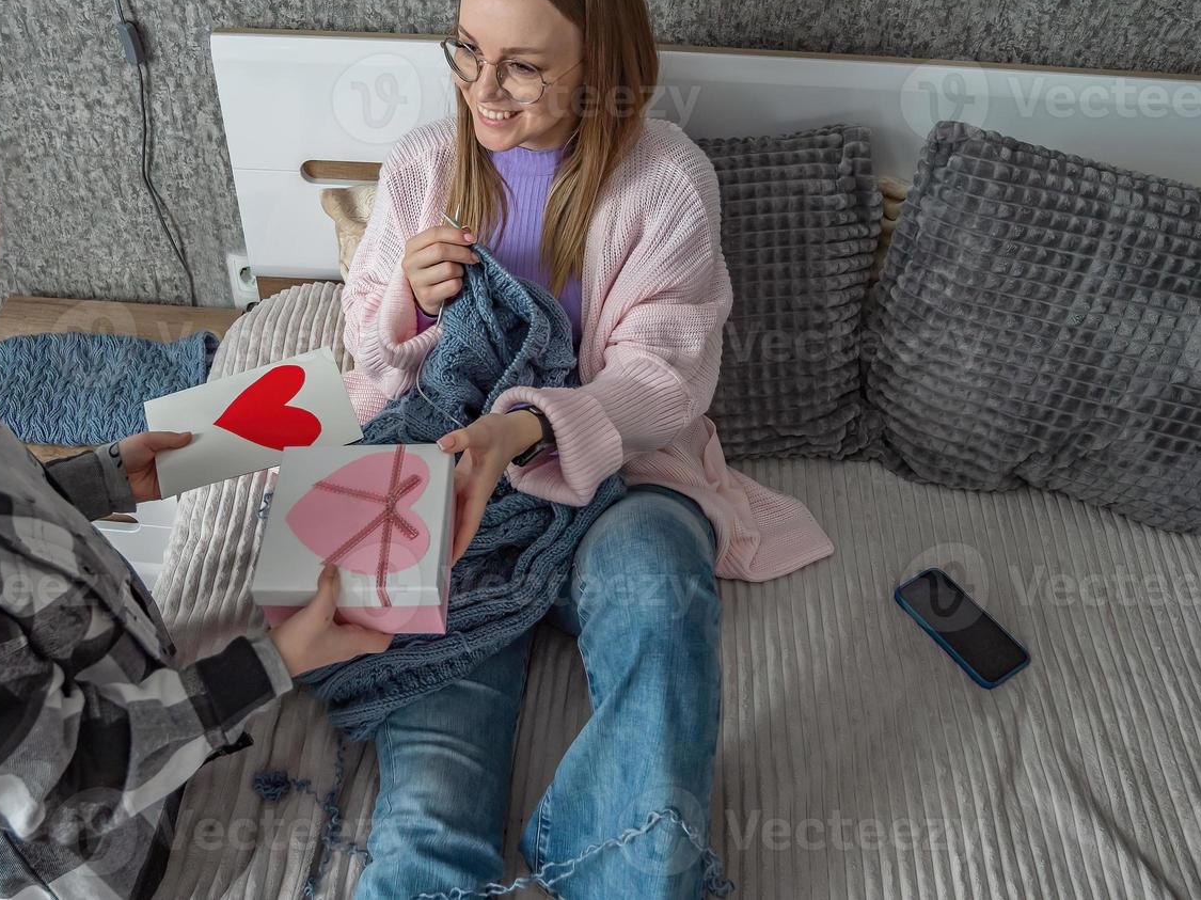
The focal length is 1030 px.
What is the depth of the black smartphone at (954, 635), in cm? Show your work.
Edges: (911, 577), (1012, 677)
True size parallel to the image plane ≈ 15.7 cm
Size in the image = √((1012 − 911)² + (677 − 577)²) = 142 px
Distance from the camera = focal length × true size / size in the image = 1030 × 15.7 / 142 = 113.9 cm
